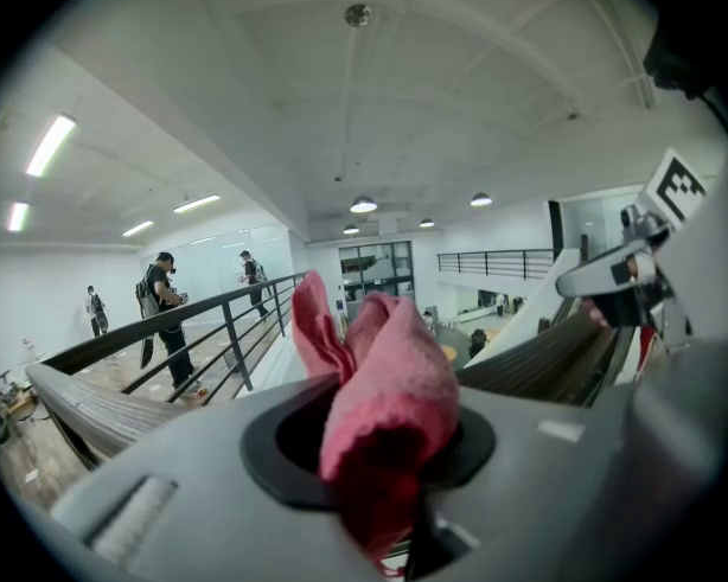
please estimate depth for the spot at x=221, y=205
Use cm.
368.5
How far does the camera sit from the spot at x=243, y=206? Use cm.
384.8
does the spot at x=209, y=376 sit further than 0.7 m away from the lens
yes
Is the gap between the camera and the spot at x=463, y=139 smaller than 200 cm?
no
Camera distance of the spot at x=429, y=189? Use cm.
546.2
